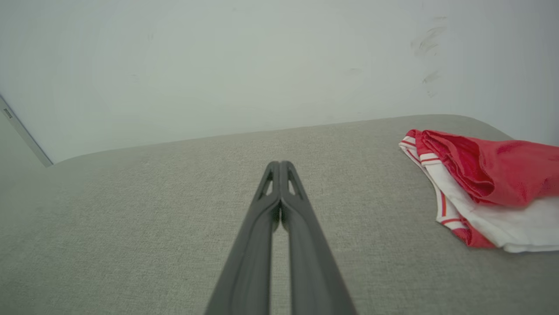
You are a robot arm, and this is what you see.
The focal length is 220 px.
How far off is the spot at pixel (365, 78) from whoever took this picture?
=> 58.8cm
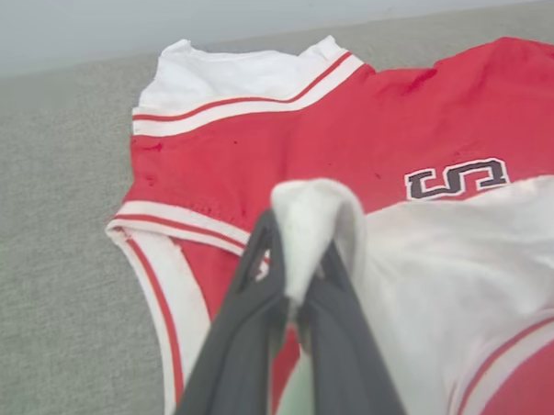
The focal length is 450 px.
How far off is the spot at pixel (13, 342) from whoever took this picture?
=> 20.4cm
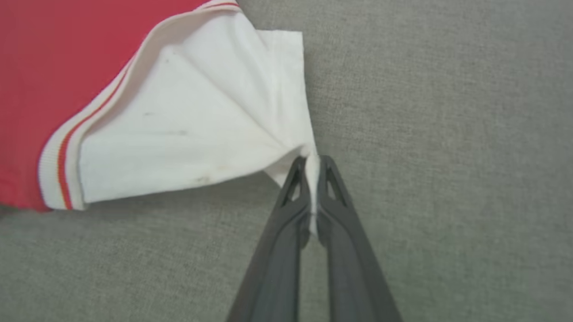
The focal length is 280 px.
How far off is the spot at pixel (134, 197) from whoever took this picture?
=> 15.2cm
